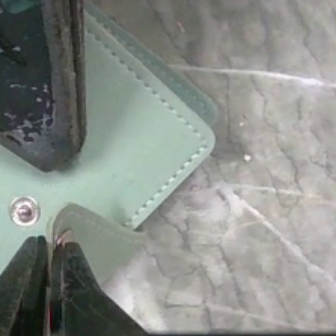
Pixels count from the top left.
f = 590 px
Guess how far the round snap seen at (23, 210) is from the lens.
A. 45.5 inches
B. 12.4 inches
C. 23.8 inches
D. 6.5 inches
D. 6.5 inches
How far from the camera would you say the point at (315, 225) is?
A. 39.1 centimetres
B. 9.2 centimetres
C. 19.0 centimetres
C. 19.0 centimetres
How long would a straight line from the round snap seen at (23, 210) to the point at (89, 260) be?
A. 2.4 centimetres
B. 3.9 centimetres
A. 2.4 centimetres
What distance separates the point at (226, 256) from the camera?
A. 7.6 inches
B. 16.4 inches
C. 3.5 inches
A. 7.6 inches
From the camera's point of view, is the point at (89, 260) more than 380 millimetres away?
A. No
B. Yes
A. No
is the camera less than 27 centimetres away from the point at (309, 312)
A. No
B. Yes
B. Yes
